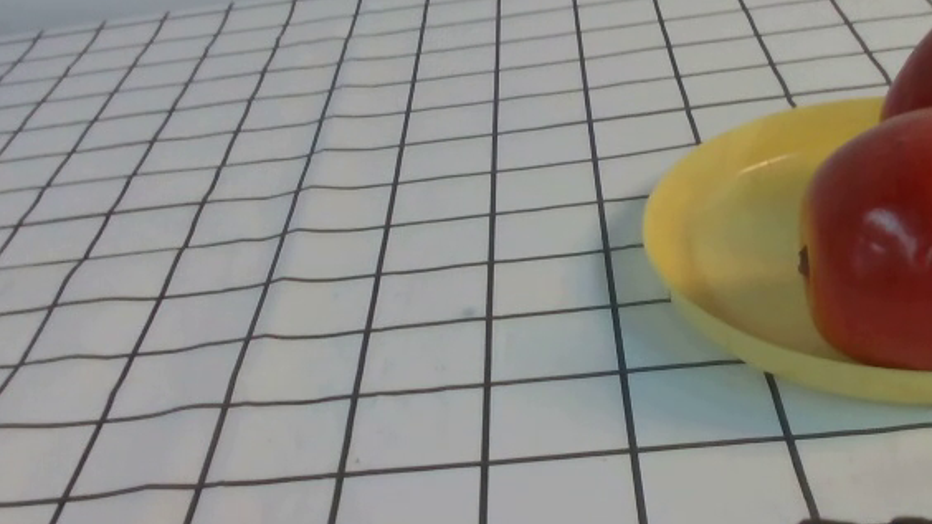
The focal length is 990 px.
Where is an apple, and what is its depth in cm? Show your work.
Pixel: (919, 240)
Edges: (908, 111), (908, 369)
Span in pixels = 369 - 111 = 258 px
Actual span ≈ 7.4 cm
Distance from the camera = focal length · actual span / span in pixels = 990 · 7.4 / 258 = 28.4 cm
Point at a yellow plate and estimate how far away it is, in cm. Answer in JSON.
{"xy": [713, 240], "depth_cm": 39.6}
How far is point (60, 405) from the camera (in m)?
0.384
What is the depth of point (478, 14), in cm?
64.6
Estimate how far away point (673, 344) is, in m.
0.353
